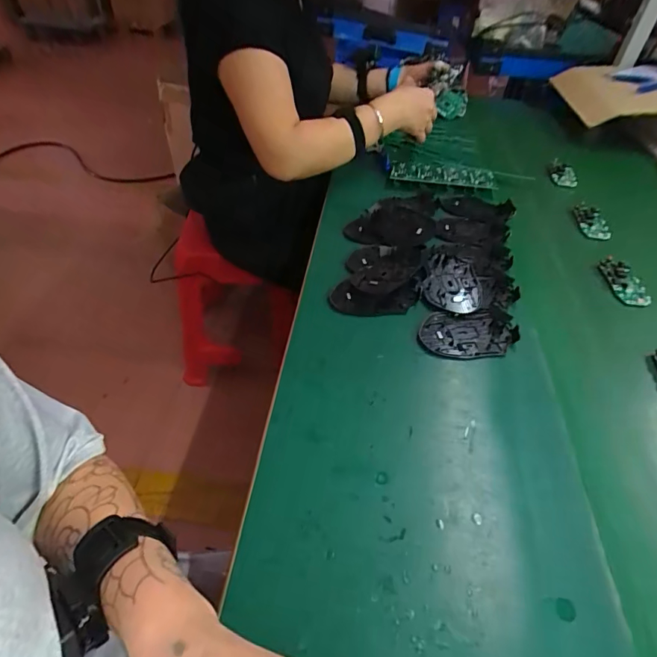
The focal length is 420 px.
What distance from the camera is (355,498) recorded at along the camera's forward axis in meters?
0.370

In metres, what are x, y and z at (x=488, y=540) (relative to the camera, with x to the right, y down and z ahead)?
(0.132, 0.174, 0.347)

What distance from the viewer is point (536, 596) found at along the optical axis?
0.320 meters

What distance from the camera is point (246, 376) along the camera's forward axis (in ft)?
4.868

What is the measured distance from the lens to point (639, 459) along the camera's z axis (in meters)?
0.410

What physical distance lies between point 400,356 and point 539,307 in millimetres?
319

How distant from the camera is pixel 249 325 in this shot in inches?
55.57

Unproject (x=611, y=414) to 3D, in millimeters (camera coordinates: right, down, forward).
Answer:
(301, 91, 445)

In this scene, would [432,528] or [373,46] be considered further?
[373,46]

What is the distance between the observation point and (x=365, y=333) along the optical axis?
51.0cm

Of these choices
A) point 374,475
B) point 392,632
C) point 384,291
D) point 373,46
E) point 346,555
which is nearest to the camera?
point 392,632

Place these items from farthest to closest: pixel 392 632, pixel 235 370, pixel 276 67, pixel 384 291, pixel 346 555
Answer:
pixel 235 370 → pixel 276 67 → pixel 384 291 → pixel 346 555 → pixel 392 632

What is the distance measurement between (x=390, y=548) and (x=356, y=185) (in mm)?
580

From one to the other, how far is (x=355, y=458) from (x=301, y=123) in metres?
0.536

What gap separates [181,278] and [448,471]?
960mm

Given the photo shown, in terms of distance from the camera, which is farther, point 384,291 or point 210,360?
point 210,360

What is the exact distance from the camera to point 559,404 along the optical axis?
451mm

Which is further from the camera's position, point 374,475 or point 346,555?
point 374,475

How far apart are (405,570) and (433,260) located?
15.16 inches

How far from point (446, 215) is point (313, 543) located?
0.543 m

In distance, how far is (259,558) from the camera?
0.334m

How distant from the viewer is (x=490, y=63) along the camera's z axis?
124.4 cm

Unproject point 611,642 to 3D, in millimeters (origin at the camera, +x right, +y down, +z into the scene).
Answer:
(203, 225, 304)
